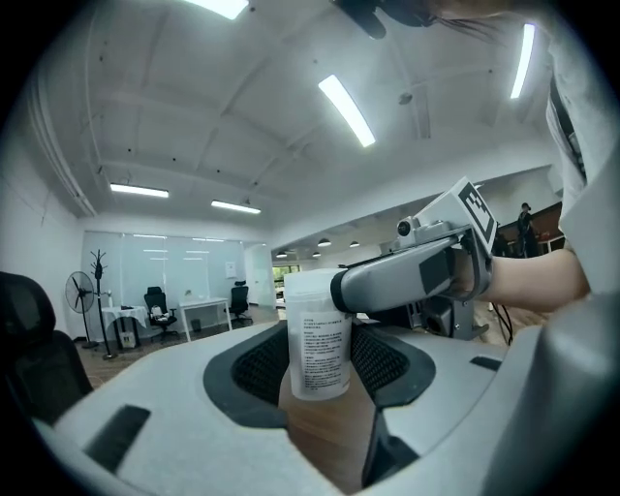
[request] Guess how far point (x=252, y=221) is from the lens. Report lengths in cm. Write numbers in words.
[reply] Four hundred seventy-five centimetres.
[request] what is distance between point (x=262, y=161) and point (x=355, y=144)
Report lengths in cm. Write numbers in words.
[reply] Two hundred nineteen centimetres.
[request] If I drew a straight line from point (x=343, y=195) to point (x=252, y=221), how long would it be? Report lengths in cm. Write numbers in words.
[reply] Three hundred sixteen centimetres.
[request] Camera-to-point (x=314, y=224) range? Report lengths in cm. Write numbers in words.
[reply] Three hundred ninety-six centimetres.
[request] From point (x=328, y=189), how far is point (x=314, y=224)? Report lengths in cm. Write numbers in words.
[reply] One hundred one centimetres.
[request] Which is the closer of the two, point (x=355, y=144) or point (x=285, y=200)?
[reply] Point (x=355, y=144).
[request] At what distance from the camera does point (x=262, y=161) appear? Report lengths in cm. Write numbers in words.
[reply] Three hundred four centimetres.
